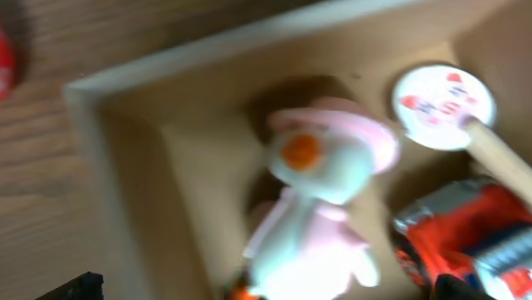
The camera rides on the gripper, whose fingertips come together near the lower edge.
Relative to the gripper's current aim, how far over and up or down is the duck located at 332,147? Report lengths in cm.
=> 3 to the right; 1 up
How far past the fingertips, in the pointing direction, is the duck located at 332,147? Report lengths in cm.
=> 8
